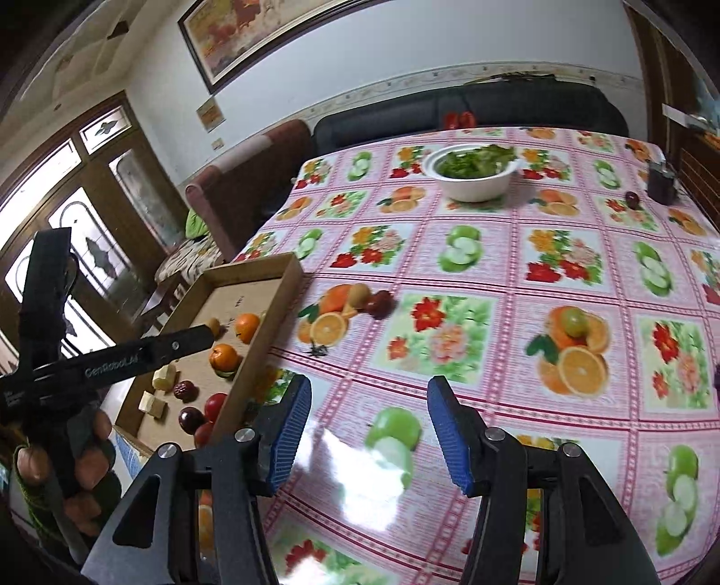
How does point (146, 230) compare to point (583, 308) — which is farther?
point (146, 230)

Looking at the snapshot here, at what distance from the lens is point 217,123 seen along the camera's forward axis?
1.789 m

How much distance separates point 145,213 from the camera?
2217 millimetres

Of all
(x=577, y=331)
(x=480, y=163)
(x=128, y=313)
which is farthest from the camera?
(x=128, y=313)

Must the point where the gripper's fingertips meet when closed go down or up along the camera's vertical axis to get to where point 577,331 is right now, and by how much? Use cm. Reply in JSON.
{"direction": "up", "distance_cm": 1.9}

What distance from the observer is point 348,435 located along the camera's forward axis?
20.1 cm

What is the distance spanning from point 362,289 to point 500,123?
130.8 centimetres

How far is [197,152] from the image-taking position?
2.107m

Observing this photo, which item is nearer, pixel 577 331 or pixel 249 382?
pixel 577 331

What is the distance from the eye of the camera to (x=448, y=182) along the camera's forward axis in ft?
1.073

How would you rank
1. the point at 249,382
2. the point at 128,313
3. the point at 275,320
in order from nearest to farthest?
the point at 249,382 < the point at 275,320 < the point at 128,313

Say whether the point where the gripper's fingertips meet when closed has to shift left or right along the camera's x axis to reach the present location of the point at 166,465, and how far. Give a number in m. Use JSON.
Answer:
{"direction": "left", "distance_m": 0.059}

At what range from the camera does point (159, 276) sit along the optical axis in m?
2.081

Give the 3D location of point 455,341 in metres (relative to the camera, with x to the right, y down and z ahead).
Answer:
(0.075, 0.027, 0.229)

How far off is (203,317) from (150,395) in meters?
0.161

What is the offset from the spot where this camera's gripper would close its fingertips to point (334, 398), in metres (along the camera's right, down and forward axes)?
(-0.030, 0.040, 0.100)

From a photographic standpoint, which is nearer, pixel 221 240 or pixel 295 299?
pixel 295 299

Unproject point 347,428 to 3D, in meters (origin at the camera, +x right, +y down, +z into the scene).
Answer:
(-0.016, 0.094, 0.206)

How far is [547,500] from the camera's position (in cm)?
5.4

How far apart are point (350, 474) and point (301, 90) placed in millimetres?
2130

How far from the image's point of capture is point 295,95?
1481 mm

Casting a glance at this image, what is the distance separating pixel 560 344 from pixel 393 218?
0.292 m

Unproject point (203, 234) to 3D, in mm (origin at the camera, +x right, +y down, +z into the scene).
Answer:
(-1503, -695, 2158)

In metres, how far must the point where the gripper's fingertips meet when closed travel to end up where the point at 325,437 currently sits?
0.106

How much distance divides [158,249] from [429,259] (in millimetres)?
3325

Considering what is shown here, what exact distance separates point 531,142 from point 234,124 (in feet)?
7.823

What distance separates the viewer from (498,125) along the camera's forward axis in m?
1.015
